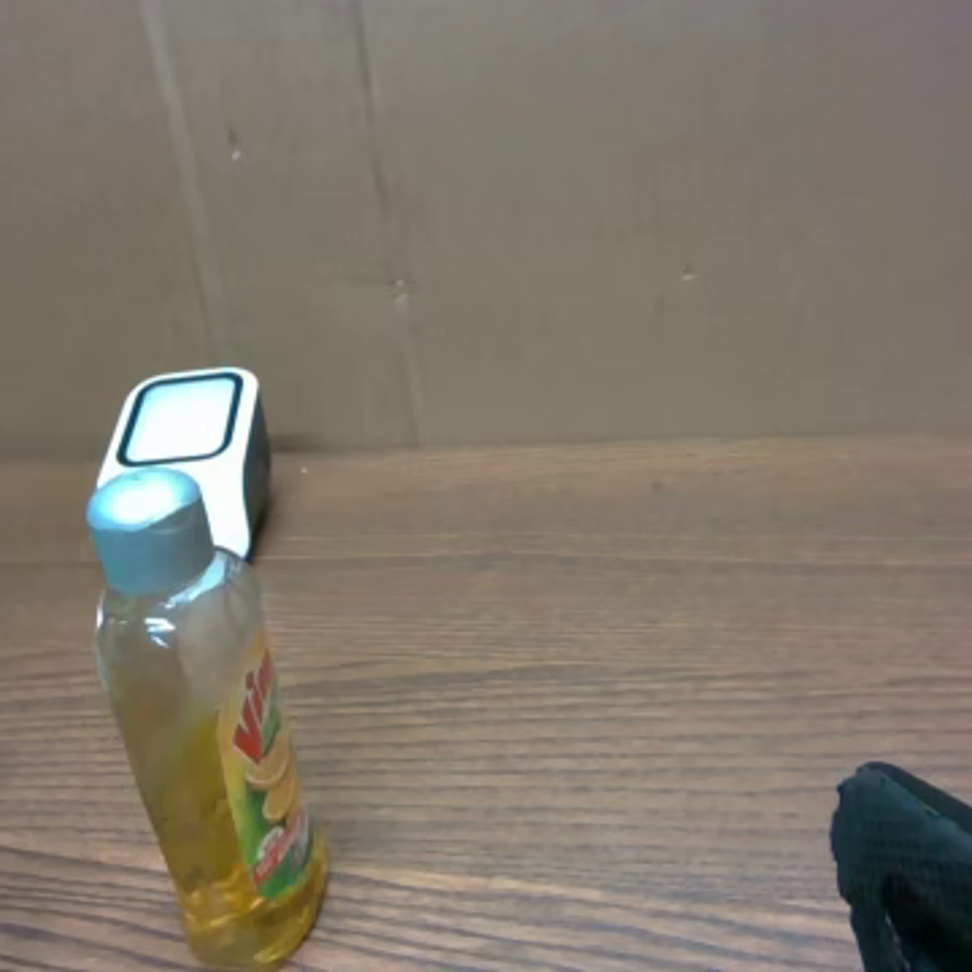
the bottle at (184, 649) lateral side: left
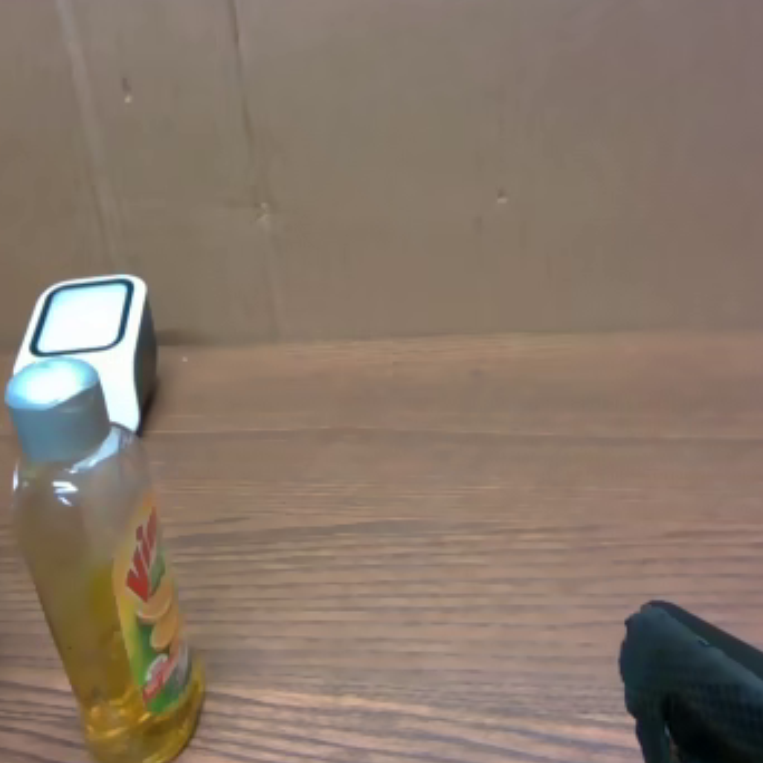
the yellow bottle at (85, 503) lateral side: left
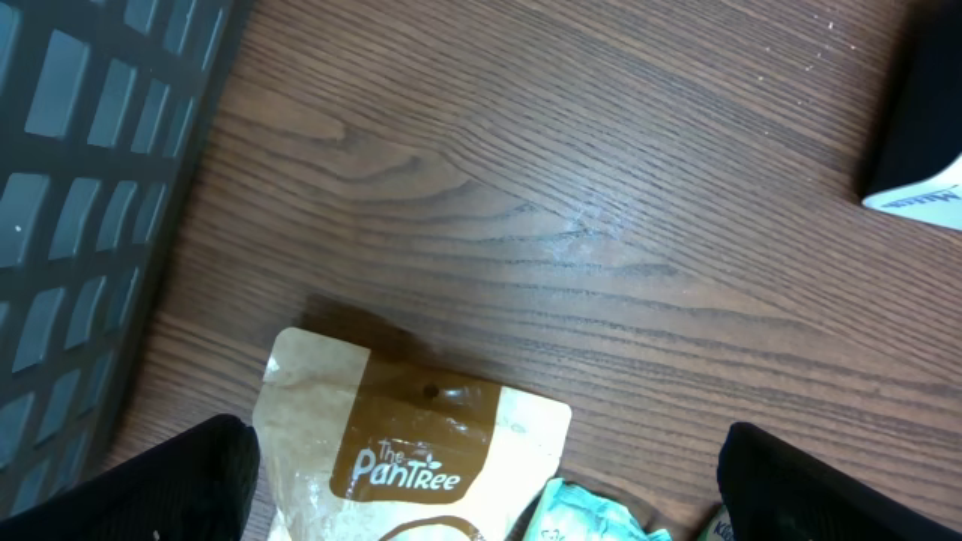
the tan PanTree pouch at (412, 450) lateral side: left
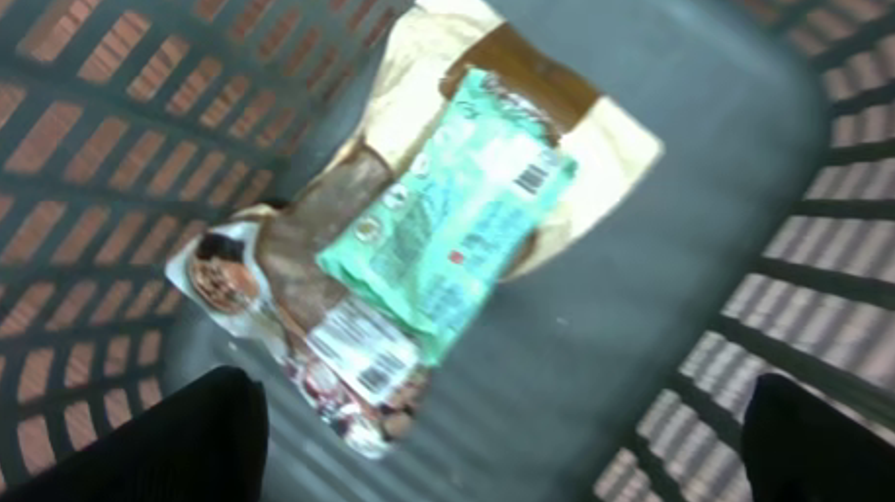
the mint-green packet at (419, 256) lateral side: left
